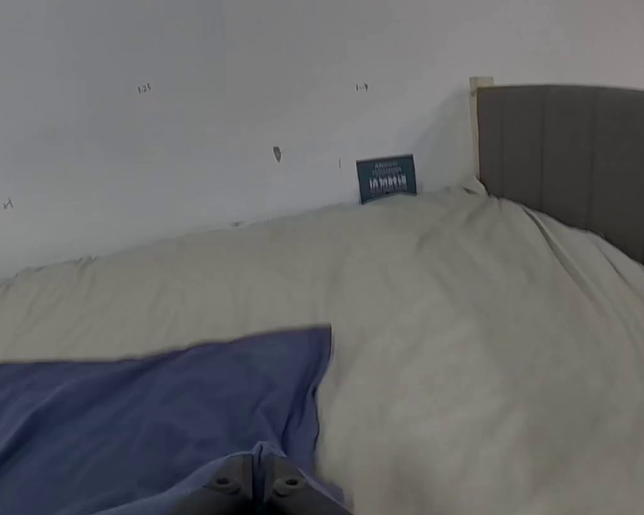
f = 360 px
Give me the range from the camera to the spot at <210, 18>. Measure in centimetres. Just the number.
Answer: 85.6
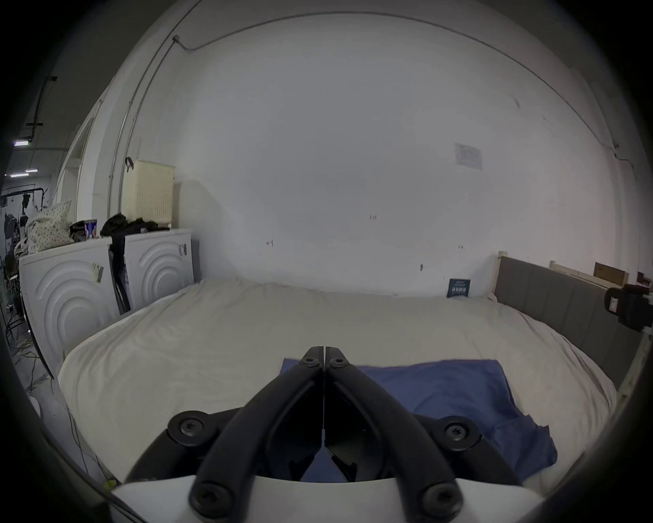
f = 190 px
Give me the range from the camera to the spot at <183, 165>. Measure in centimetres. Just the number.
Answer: 122.1
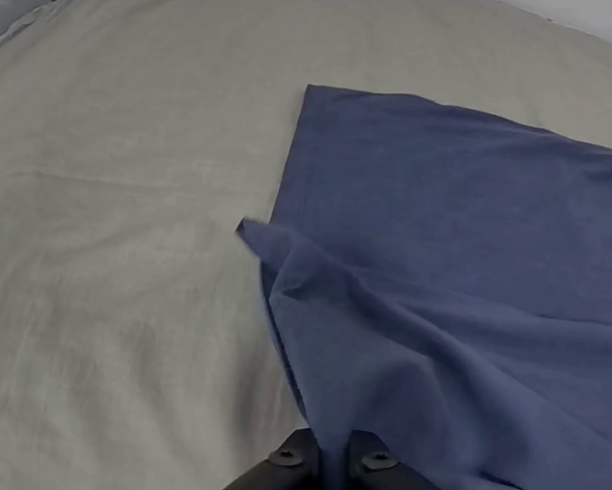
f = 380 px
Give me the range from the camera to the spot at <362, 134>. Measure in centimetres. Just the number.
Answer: 29.3
